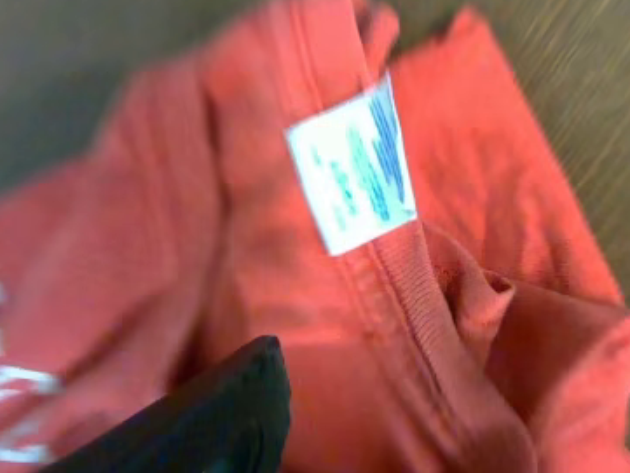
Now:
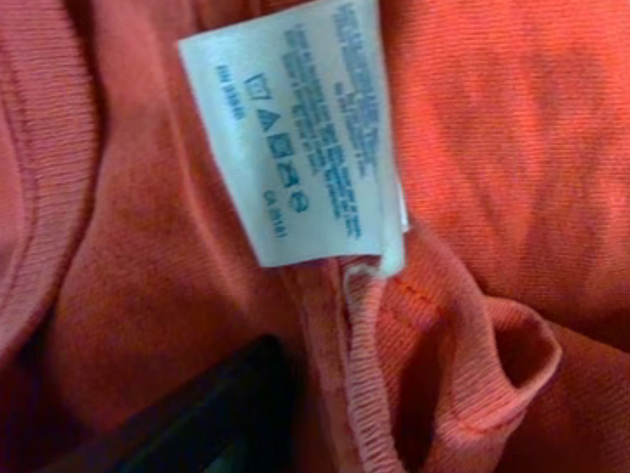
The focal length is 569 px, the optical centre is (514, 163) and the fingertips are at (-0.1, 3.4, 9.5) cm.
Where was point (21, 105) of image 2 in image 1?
[179, 202]
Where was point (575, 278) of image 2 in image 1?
[514, 257]
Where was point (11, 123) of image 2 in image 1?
[172, 211]
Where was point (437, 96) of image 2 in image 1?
[422, 160]
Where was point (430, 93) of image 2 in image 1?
[418, 158]
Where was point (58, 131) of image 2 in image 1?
[199, 208]
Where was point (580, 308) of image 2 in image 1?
[522, 270]
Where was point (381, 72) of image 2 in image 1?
[398, 132]
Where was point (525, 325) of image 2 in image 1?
[493, 275]
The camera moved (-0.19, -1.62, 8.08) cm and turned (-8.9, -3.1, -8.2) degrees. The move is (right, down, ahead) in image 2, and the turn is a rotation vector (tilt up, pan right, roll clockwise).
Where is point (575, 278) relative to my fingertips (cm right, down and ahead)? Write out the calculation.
In image 1: (514, 257)
Lens distortion: small
Corrected for the turn = (514, 257) rotated by (8.9, 3.1, 8.2) degrees = (538, 169)
Shift in y = 169 - 278 = -109 px
Pixels from centre = 169 - 163 = 6 px
Depth = (focal length * move down - pixels from centre * move ahead) / shift = (569 * (-1.62) - 6 * 8.08) / (-109) = (-921.78 - 48.48) / (-109) = -970.26 / (-109) = 8.9 cm
Right of the camera = (x - centre x) * depth / focal length = (575 - 514) * 8.9 / 569 = 1.0 cm
Down from the camera = (y - centre y) * depth / focal length = (278 - 163) * 8.9 / 569 = 1.8 cm
From the fingertips = (right, down, depth) - fingertips = (1.0, 1.8, 8.9) - (-0.1, 3.4, 9.5) = (1.1, -1.6, -0.6) cm
Between the fingers? maybe
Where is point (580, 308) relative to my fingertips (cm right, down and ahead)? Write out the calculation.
In image 1: (522, 270)
Lens distortion: small
Corrected for the turn = (522, 270) rotated by (8.9, 3.1, 8.2) degrees = (544, 183)
Shift in y = 183 - 308 = -125 px
Pixels from centre = 183 - 163 = 20 px
Depth = (focal length * move down - pixels from centre * move ahead) / shift = (569 * (-1.62) - 20 * 8.08) / (-125) = (-921.78 - 161.6) / (-125) = -1083.38 / (-125) = 8.7 cm
Right of the camera = (x - centre x) * depth / focal length = (580 - 514) * 8.7 / 569 = 1.0 cm
Down from the camera = (y - centre y) * depth / focal length = (308 - 163) * 8.7 / 569 = 2.2 cm
From the fingertips = (right, down, depth) - fingertips = (1.0, 2.2, 8.7) - (-0.1, 3.4, 9.5) = (1.1, -1.2, -0.8) cm
Between the fingers? maybe
